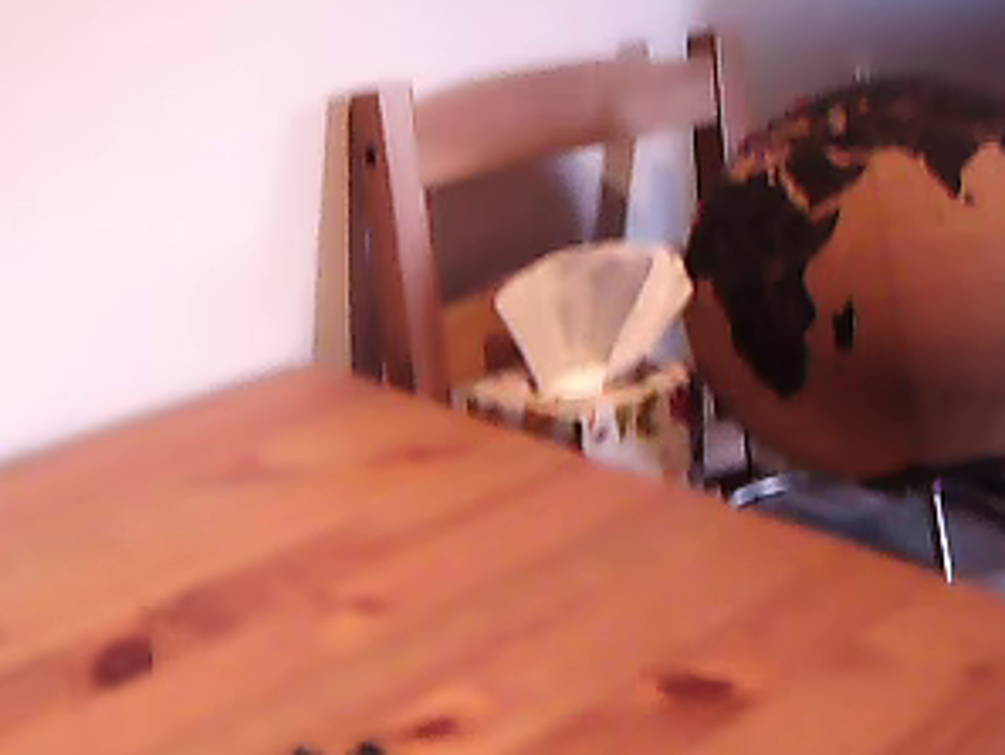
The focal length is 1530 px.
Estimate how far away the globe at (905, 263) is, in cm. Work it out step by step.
Real size ≈ 24.9 cm
Endpoints: (905, 76), (905, 479)
Apparent size = 479 - 76 = 403 px
Distance from the camera = focal length · real size / apparent size = 1530 · 24.9 / 403 = 94.5 cm
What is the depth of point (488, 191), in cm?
110.6
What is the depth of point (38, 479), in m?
0.855
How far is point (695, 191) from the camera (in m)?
1.267
